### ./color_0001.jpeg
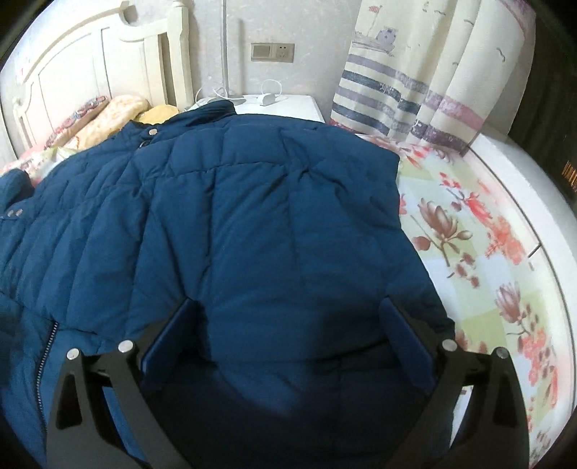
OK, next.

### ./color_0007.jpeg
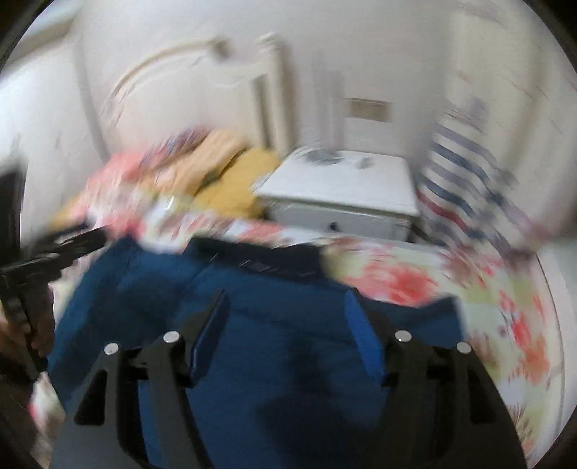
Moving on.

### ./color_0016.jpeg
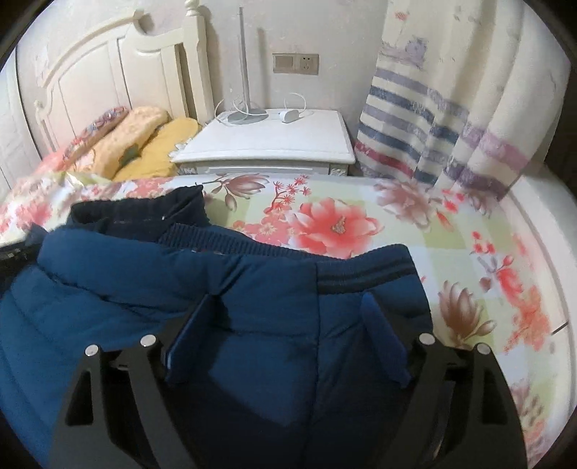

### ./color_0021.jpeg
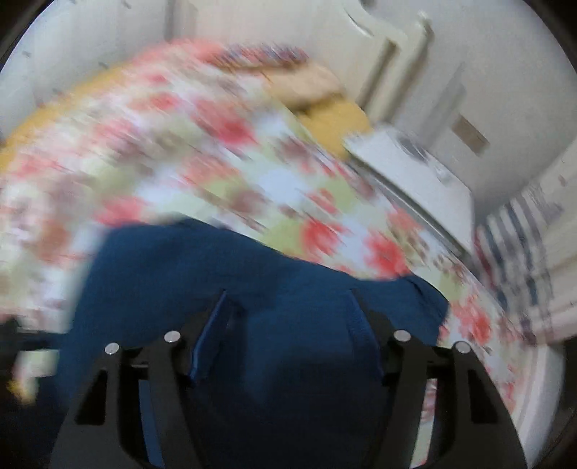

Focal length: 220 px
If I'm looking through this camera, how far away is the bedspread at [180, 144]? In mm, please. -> 273
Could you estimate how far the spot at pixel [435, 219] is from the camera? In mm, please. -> 551
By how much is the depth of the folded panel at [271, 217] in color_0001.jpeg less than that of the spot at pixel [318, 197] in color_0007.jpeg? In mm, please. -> 552
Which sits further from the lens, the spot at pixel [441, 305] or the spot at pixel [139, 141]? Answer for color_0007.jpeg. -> spot at pixel [139, 141]
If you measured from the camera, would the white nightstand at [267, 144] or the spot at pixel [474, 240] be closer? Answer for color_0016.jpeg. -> spot at pixel [474, 240]
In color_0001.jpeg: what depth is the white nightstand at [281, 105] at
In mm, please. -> 721
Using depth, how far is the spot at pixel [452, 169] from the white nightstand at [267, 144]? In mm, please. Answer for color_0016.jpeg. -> 492
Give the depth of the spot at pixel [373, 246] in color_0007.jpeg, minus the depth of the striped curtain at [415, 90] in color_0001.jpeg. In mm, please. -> -58
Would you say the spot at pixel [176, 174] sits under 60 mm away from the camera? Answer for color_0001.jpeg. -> no
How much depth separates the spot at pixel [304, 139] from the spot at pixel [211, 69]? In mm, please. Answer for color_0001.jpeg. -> 525
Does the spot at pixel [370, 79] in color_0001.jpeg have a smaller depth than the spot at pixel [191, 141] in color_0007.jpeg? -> yes
